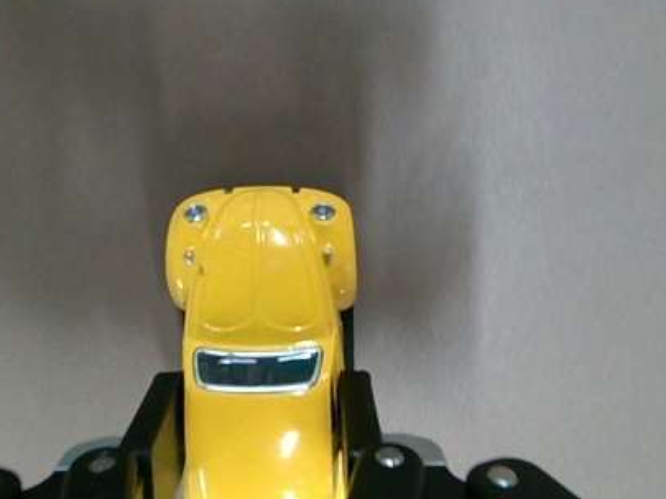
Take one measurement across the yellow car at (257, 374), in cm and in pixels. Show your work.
Physical size ≈ 3.2 cm
Endpoints: (185, 374), (337, 374)
Size in the image = 337 − 185 = 152 px
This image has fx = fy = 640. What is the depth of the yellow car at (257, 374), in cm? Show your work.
Distance from the camera = focal length × physical size ÷ size in the image = 640 × 3.2 ÷ 152 = 13.5 cm
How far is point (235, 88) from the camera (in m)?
0.16
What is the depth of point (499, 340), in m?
0.17
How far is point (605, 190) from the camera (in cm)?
16.3
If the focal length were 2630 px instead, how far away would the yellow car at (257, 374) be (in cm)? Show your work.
Distance from the camera = focal length × physical size ÷ size in the image = 2630 × 3.2 ÷ 152 = 55.4 cm
